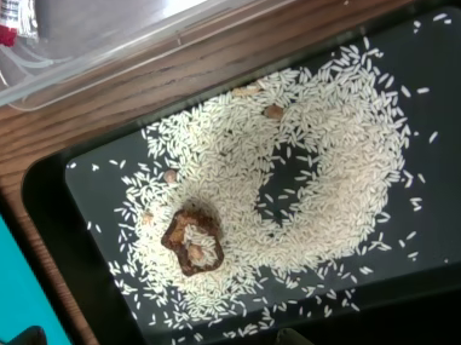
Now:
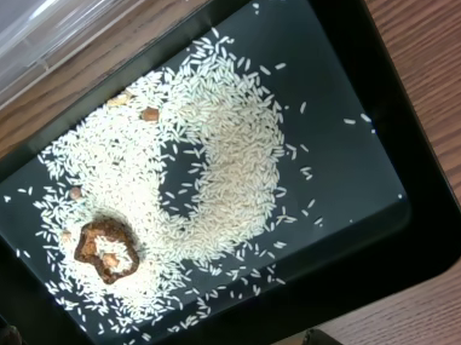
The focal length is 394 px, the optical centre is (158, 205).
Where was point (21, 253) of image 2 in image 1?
[92, 226]
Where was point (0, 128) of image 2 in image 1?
[108, 94]
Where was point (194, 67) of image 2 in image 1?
[333, 73]
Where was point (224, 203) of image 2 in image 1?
[324, 218]
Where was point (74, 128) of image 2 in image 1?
[189, 110]
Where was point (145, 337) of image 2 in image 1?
[197, 337]
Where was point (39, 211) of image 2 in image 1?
[125, 187]
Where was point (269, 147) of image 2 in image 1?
[386, 169]
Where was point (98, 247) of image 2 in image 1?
[186, 236]
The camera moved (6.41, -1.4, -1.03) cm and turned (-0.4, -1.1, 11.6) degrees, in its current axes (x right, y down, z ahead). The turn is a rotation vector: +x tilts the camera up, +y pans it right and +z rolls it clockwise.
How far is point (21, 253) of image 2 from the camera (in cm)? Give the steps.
Same point in image 1: (92, 226)
Lens distortion: small
With the camera's turn undone = (92, 226) rotated by (0.4, 1.1, -11.6) degrees = (105, 235)
Parallax in x = 105 - 21 = 84 px
Pixels from centre = 105 - 158 = -53 px
Depth = (focal length · move right - pixels from centre · move ahead) / parallax = (394 · 6.41 - (-53) · (-1.03)) / 84 = (2525.54 - 54.59) / 84 = 2470.95 / 84 = 29.4 cm
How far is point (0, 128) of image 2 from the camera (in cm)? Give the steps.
Same point in image 1: (108, 94)
Lens distortion: small
With the camera's turn undone = (108, 94) rotated by (0.4, 1.1, -11.6) degrees = (94, 103)
Parallax in x = 94 - 0 = 94 px
Pixels from centre = 94 - 158 = -64 px
Depth = (focal length · move right - pixels from centre · move ahead) / parallax = (394 · 6.41 - (-64) · (-1.03)) / 94 = (2525.54 - 65.92) / 94 = 2459.62 / 94 = 26.2 cm
